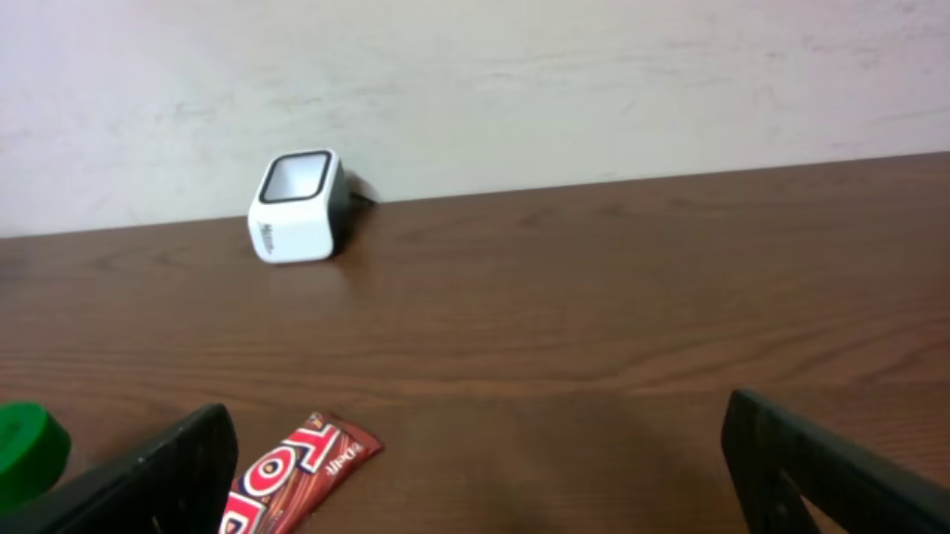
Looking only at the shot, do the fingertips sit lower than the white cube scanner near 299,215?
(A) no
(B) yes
B
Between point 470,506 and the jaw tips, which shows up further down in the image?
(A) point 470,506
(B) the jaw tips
A
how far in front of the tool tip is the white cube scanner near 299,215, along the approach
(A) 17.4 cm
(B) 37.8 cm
B
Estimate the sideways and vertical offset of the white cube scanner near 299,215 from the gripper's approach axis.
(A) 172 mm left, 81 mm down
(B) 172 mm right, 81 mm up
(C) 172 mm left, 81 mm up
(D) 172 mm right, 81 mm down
A
